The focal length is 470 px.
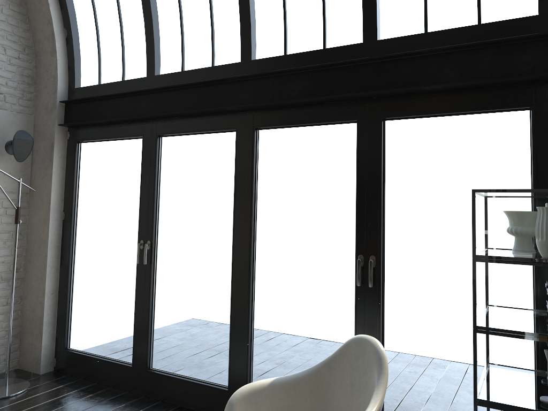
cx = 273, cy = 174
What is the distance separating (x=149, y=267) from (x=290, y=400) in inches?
78.3

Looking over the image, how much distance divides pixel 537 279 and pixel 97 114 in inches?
152

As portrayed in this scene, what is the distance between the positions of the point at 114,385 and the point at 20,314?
1.28 meters

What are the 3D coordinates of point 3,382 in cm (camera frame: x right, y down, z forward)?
(-241, 185, 421)

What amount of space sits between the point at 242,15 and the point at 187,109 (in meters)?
0.90

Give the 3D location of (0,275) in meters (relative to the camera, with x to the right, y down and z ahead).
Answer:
(-2.61, 0.97, 4.52)

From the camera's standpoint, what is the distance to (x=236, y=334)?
363 centimetres

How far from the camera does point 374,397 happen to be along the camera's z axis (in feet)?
7.27

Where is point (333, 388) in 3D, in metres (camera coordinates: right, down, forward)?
(0.32, 1.15, 2.55)

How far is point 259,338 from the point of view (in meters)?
5.96

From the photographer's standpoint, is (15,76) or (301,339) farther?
(301,339)

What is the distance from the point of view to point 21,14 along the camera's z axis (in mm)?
4744

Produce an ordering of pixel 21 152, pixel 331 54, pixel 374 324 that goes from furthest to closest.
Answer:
pixel 21 152 → pixel 331 54 → pixel 374 324

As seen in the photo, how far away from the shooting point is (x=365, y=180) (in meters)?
3.23

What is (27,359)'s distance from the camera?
4.60 m

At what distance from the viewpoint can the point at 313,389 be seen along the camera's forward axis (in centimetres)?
258

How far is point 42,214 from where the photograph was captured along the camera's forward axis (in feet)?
15.3

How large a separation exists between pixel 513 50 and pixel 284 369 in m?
3.62

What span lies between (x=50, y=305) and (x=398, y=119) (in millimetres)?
3702

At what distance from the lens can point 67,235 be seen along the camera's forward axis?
15.3ft

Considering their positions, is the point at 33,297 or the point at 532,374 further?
the point at 33,297

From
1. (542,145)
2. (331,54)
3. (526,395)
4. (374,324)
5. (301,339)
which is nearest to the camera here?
(526,395)
